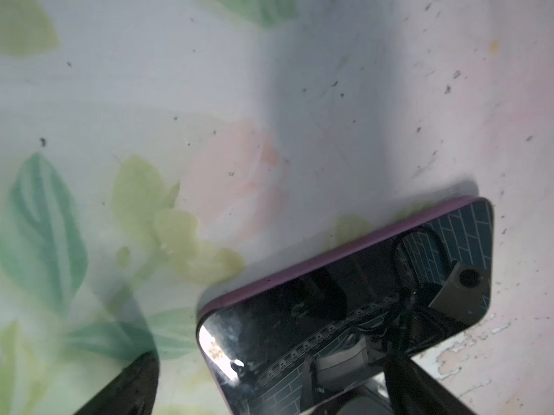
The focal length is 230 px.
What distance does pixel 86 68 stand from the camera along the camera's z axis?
7.0 cm

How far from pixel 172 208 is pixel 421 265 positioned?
114 mm

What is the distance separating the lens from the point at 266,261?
9.8 cm

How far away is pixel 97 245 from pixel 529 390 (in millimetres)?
325

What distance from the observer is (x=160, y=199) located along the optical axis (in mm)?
82

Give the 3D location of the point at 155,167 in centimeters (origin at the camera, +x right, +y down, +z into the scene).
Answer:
(-4.2, -1.2, 8.0)

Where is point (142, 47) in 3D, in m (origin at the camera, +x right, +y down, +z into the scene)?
(-0.041, -0.045, 0.073)

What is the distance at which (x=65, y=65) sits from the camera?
0.225ft

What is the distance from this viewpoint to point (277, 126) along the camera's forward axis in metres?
0.089

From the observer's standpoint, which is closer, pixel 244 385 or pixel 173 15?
pixel 173 15

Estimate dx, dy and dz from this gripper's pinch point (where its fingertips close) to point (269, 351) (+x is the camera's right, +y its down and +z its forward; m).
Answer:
(0.001, 0.001, 0.008)

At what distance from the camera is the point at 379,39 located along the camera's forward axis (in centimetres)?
9.5

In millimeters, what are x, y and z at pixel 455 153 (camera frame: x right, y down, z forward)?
(86, -24, 118)

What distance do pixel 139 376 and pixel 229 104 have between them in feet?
0.301

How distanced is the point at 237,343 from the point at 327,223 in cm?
6.1

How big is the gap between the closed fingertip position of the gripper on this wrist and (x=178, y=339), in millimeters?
38

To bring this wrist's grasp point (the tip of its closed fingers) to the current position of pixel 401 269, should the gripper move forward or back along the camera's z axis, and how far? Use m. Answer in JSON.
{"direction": "forward", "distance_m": 0.020}

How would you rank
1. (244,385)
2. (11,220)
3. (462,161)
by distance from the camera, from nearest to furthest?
(11,220) → (244,385) → (462,161)

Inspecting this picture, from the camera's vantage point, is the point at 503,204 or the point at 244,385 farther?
the point at 503,204

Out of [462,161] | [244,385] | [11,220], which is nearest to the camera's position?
[11,220]

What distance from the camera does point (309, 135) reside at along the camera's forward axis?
0.094m

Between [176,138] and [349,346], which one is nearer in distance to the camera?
[176,138]

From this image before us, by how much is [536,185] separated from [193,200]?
0.186 m

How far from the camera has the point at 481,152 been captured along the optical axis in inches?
4.81

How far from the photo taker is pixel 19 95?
0.218 feet

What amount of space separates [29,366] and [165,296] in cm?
5.2

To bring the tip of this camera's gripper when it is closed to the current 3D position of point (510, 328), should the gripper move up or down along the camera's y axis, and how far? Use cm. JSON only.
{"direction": "down", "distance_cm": 2.1}
